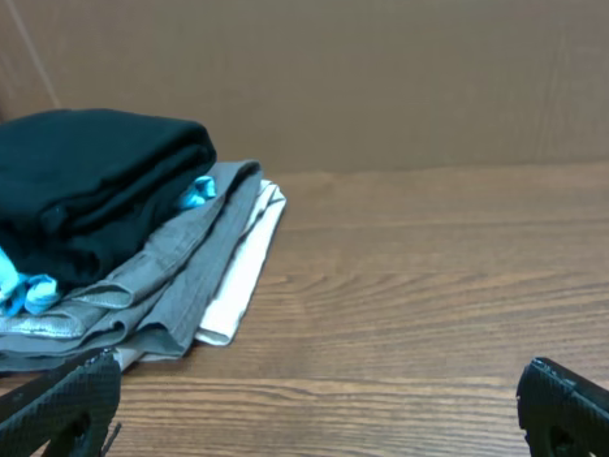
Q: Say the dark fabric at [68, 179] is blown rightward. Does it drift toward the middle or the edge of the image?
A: The middle.
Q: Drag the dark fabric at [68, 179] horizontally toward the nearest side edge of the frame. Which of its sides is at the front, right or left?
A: Left.
